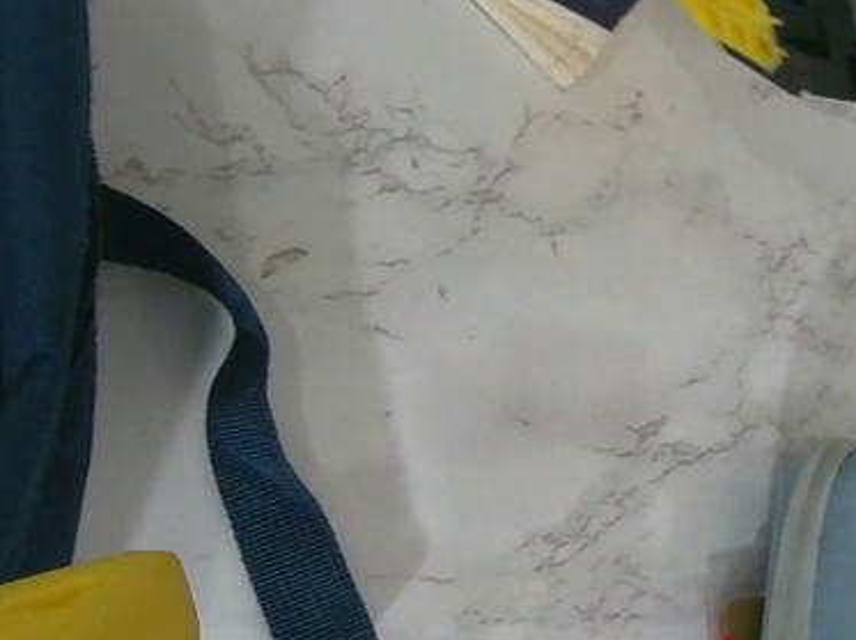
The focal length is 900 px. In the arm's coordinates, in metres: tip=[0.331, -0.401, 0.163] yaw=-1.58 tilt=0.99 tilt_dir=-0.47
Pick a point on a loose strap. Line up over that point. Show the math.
Loose strap: pixel (290, 537)
Going straight down, the gripper lands at: (203, 616)
Offset right in the picture ≈ 0.016 m
Offset up in the picture ≈ 0.018 m
Picture right, in the arm's axes = (cos(yaw), sin(yaw)) = (cos(-1.58), sin(-1.58)) = (-0.009, -1.000)
Picture up, in the arm's axes = (-sin(yaw), cos(yaw)) = (1.000, -0.009)
Move = offset right × picture right + offset up × picture up = 0.016 × (-0.009, -1.000) + 0.018 × (1.000, -0.009) = (0.018, -0.016) m
Goal = tip + move = (0.331, -0.401) + (0.018, -0.016) = (0.349, -0.417) m
Distance to move = √(0.018² + (-0.016)²) = 0.024 m
Lined up before moving (within 0.02 m)? 0.024 ≥ 0.02, so no
